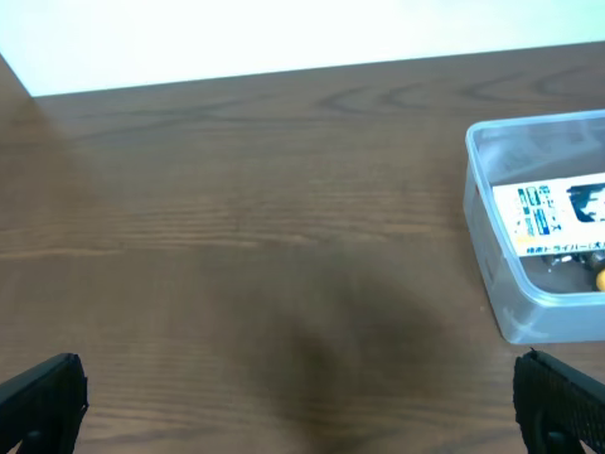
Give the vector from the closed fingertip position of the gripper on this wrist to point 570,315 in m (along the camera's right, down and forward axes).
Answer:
(0.190, 0.029, 0.190)

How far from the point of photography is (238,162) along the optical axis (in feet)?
1.749

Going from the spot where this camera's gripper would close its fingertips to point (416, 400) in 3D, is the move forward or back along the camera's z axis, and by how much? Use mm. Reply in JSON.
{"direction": "forward", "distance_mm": 225}

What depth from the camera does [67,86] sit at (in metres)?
0.705

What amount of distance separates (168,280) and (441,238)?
28.5cm

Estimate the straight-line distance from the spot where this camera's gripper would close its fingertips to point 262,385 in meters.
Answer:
0.272

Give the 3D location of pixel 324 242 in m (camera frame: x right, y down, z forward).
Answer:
(0.023, 0.017, 0.430)

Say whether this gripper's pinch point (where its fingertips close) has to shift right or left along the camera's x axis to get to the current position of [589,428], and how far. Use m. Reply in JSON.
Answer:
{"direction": "right", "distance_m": 0.044}

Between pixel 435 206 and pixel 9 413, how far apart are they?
42.2 centimetres

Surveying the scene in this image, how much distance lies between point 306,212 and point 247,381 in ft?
0.632

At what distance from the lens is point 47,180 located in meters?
0.563

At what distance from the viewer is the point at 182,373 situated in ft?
1.184

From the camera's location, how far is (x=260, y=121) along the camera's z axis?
0.581 metres

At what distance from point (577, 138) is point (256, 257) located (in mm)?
330

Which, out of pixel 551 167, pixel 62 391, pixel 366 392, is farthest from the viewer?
pixel 551 167

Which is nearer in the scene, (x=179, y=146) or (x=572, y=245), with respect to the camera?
(x=572, y=245)

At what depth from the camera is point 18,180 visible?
0.572m

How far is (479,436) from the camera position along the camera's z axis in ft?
0.977

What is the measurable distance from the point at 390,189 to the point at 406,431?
0.836ft

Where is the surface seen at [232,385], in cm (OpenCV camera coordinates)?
(-5.9, 13.5, 34.9)

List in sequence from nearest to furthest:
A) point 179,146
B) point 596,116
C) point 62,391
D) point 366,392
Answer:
1. point 62,391
2. point 366,392
3. point 596,116
4. point 179,146

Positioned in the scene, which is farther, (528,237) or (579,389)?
(528,237)

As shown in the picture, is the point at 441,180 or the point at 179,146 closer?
the point at 441,180

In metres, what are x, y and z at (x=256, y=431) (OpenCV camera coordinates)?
(-0.036, 0.162, 0.322)

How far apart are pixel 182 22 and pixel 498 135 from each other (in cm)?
48.5

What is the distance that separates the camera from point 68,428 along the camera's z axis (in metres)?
0.085

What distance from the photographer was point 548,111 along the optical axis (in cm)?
51.5
